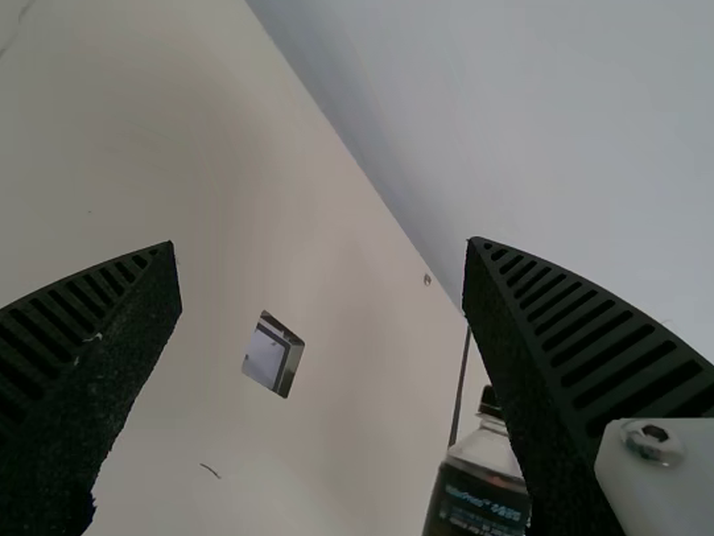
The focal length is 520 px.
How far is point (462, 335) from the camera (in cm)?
69.9
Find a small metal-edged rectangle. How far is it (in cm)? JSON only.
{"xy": [275, 355], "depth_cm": 40.3}
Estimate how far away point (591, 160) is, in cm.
48.2
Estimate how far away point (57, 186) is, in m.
0.27
